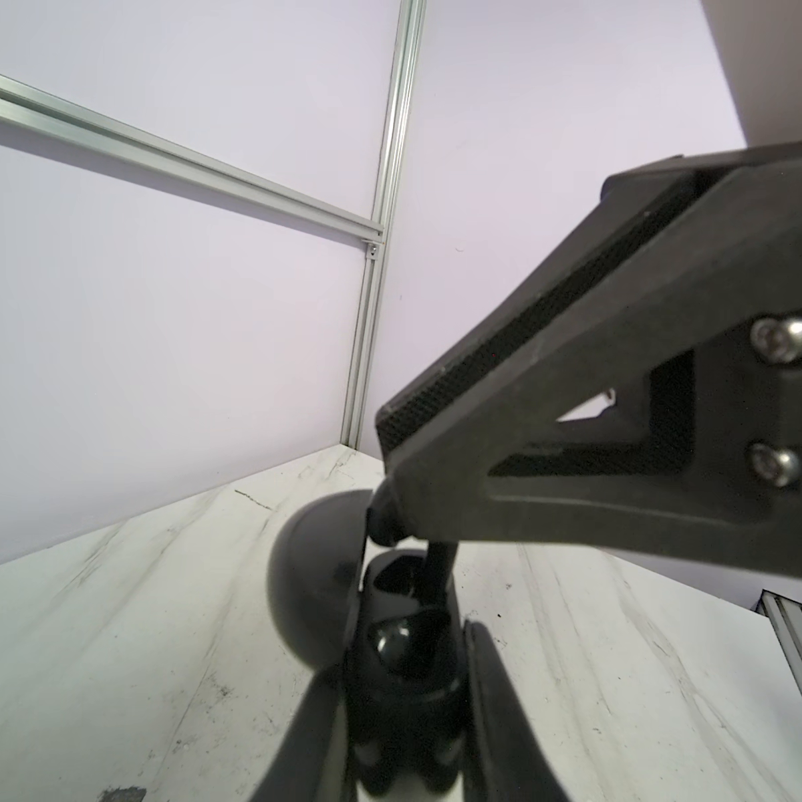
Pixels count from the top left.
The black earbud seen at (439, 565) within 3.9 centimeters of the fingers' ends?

Yes.

